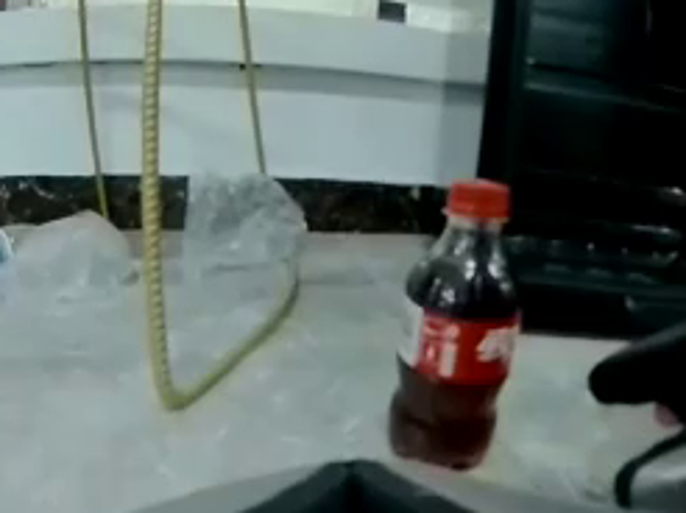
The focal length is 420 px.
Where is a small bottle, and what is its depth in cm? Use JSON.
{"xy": [458, 344], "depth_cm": 18.2}
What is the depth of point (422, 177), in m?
0.73
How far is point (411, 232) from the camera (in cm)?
75.6
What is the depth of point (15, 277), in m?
0.38
